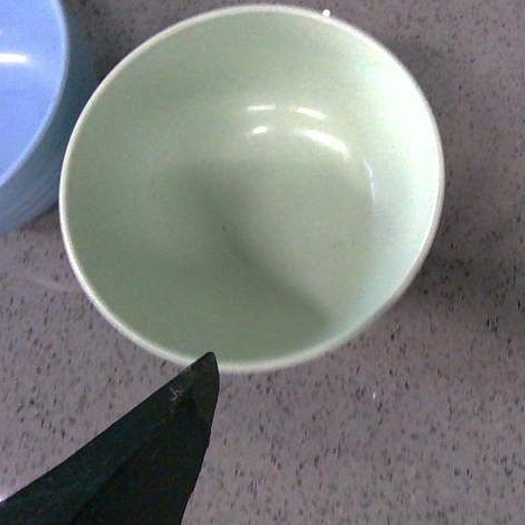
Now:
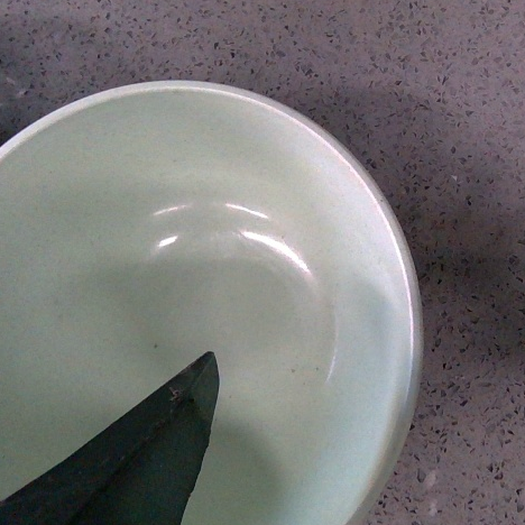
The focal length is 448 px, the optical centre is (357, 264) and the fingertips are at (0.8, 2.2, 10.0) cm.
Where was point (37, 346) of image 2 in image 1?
[136, 213]
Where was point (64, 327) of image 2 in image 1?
[156, 203]
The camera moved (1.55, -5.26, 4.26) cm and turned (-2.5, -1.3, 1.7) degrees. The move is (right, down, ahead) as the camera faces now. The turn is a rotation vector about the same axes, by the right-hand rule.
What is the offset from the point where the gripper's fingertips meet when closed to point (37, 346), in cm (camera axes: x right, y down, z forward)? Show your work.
In image 1: (136, 213)
Lens distortion: small
With the camera's turn undone = (136, 213) rotated by (2.5, 1.3, -1.7) degrees = (146, 200)
Shift in y = 200 - 346 = -146 px
Pixels from centre = 200 - 264 = -64 px
Depth = (focal length · move down - pixels from centre · move ahead) / shift = (448 · (-5.26) - (-64) · 4.26) / (-146) = (-2356.48 - (-272.64)) / (-146) = -2083.84 / (-146) = 14.3 cm
Right of the camera = (x - centre x) · depth / focal length = (37 - 357) · 14.3 / 448 = -10.2 cm
Down from the camera = (y - centre y) · depth / focal length = (346 - 264) · 14.3 / 448 = 2.6 cm
From the fingertips = (right, down, depth) - fingertips = (-10.2, 2.6, 14.3) - (0.8, 2.2, 10.0) = (-11.0, 0.4, 4.3) cm
Between the fingers? no
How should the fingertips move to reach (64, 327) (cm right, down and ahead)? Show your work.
In image 1: (156, 203)
Lens distortion: small
With the camera's turn undone = (156, 203) rotated by (2.5, 1.3, -1.7) degrees = (165, 190)
Shift in y = 190 - 327 = -137 px
Pixels from centre = 190 - 264 = -74 px
Depth = (focal length · move down - pixels from centre · move ahead) / shift = (448 · (-5.26) - (-74) · 4.26) / (-137) = (-2356.48 - (-315.24)) / (-137) = -2041.24 / (-137) = 14.9 cm
Right of the camera ≈ -9.9 cm
Down from the camera ≈ 2.1 cm
From the fingertips = (right, down, depth) - fingertips = (-9.9, 2.1, 14.9) - (0.8, 2.2, 10.0) = (-10.7, -0.1, 4.9) cm
Between the fingers? no
